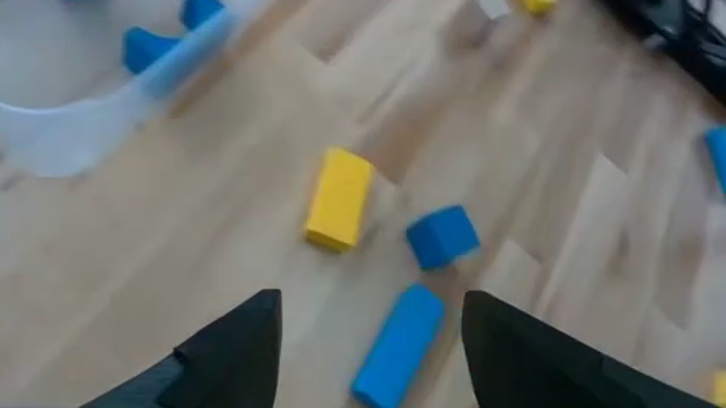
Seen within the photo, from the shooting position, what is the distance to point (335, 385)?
27.6cm

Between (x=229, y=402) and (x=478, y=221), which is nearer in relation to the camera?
(x=229, y=402)

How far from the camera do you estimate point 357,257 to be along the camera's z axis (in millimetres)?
312

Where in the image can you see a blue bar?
(397, 346)

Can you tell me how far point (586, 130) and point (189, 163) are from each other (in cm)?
34.6

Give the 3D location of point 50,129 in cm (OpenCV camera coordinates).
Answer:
(-14.1, -3.4, 21.8)

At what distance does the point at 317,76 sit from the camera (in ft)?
1.159

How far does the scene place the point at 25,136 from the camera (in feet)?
0.736

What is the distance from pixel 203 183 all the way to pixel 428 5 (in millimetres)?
259

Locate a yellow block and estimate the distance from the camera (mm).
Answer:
[339, 198], 306 mm

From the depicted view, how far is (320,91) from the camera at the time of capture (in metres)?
0.349

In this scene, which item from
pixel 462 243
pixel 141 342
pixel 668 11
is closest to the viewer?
pixel 141 342

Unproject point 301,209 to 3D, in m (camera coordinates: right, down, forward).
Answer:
(-0.038, 0.004, 0.308)

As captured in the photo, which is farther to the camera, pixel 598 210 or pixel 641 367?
pixel 598 210

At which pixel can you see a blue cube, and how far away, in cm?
(442, 235), 31.1 cm

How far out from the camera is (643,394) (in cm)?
6.5

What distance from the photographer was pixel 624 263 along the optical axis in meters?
0.414

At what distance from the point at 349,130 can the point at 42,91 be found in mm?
186

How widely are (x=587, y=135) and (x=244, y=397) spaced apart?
0.450 metres

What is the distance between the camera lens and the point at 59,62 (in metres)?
0.278
